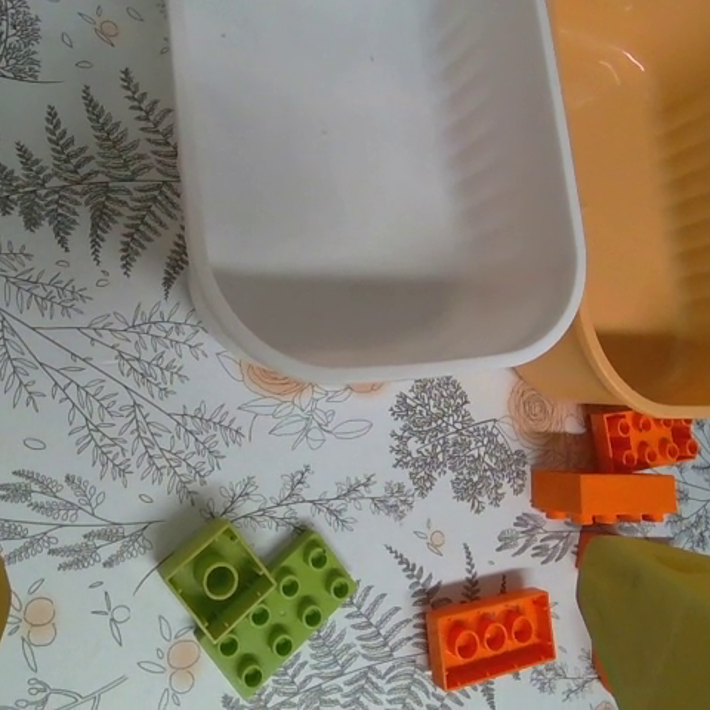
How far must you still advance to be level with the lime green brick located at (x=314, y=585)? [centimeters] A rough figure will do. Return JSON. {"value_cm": 10}
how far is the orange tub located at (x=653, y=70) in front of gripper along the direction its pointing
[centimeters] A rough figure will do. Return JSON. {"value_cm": 33}
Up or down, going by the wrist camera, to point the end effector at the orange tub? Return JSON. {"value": "up"}
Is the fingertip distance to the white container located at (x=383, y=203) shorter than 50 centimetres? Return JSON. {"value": true}
